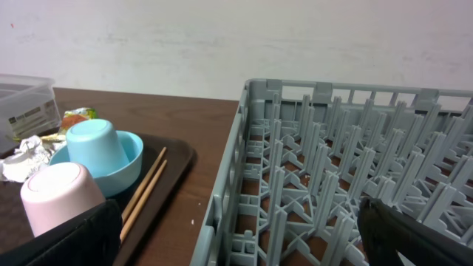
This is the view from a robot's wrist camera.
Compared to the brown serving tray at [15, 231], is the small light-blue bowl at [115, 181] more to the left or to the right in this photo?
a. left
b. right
b
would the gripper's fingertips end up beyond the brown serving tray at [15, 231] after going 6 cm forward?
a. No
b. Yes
a
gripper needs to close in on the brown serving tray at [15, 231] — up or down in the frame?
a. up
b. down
b
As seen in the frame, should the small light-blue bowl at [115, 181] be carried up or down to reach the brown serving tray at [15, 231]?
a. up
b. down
b
